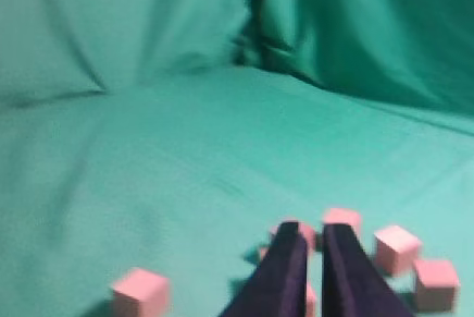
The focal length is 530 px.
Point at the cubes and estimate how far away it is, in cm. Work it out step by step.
Pixel: (397, 247)
Endpoints: (397, 226), (397, 276)
Size in the image = 276 − 226 = 50 px
True size ≈ 4.5 cm
Distance from the camera = focal length × true size ÷ size in the image = 530 × 4.5 ÷ 50 = 47.7 cm
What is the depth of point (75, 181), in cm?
63.3
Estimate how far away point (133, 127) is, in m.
0.796
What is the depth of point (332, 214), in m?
0.522
